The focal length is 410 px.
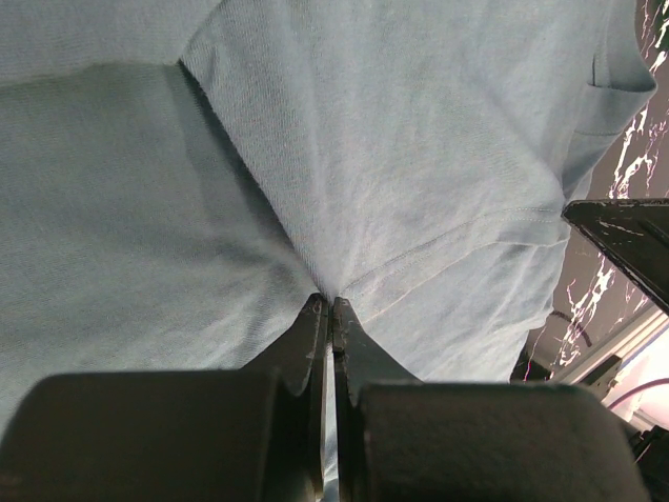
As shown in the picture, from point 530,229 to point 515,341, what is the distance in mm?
109

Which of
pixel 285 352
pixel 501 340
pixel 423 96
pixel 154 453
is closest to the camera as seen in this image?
pixel 154 453

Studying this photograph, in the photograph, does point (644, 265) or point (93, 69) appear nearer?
point (93, 69)

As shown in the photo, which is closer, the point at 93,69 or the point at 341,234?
the point at 93,69

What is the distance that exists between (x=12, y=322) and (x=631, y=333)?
0.611 meters

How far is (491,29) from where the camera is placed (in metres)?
0.173

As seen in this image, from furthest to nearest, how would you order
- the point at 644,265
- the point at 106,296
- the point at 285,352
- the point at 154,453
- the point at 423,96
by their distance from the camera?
the point at 644,265 > the point at 423,96 > the point at 106,296 > the point at 285,352 > the point at 154,453

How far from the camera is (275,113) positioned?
0.424 ft

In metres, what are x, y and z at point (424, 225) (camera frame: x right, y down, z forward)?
(0.043, -0.012, 0.197)

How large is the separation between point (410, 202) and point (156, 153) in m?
0.110

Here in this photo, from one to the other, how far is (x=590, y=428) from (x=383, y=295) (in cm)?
17.0

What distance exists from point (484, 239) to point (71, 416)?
222mm

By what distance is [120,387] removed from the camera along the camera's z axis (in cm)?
3.3

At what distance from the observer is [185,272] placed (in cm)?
14.1

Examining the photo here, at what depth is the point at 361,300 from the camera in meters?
0.193

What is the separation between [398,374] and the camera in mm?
79

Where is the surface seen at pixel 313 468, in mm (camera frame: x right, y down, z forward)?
(-3, 35, 66)

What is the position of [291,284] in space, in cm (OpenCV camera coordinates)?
(-1.7, 1.4, 16.9)

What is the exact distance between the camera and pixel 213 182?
134mm

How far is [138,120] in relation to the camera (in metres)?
0.115

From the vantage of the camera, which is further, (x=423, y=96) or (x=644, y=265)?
(x=644, y=265)

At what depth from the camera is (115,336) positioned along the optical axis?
13.6 centimetres

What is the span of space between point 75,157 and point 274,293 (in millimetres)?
84
